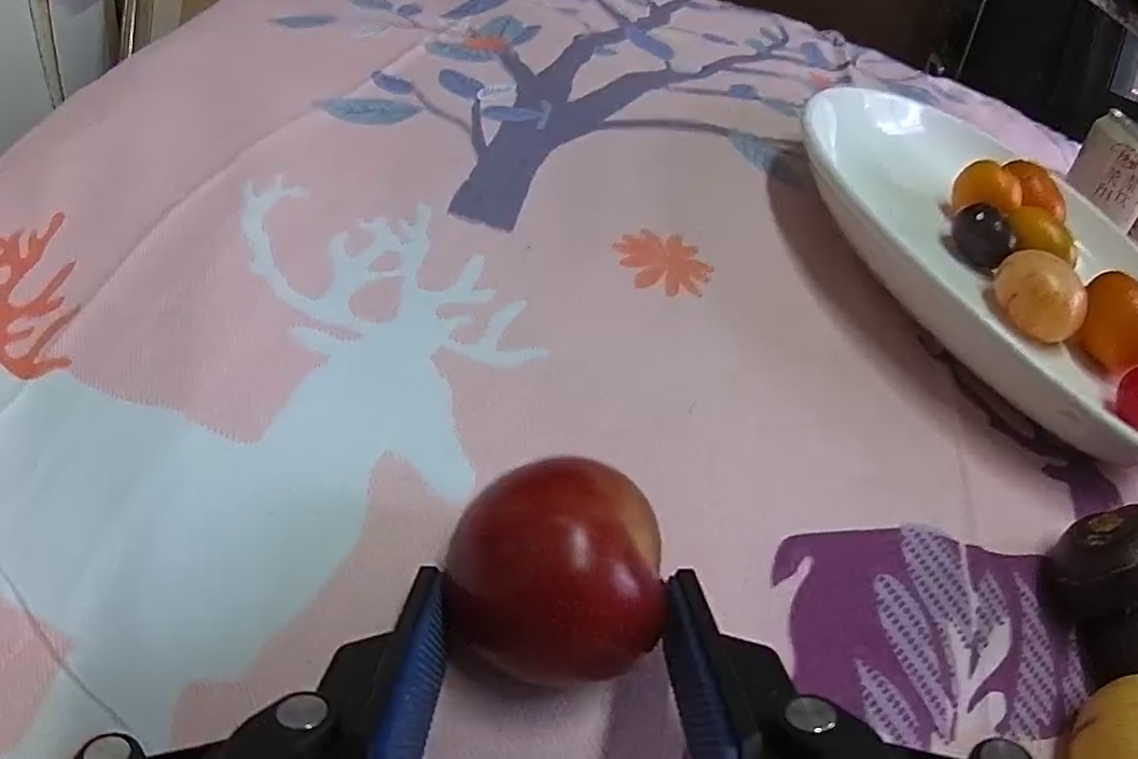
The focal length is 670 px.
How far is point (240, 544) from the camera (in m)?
0.123
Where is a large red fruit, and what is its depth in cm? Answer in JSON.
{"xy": [556, 594], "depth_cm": 10.1}
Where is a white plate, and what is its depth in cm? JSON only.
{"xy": [886, 156], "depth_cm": 28.1}
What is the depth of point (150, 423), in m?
0.134
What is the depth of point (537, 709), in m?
0.116
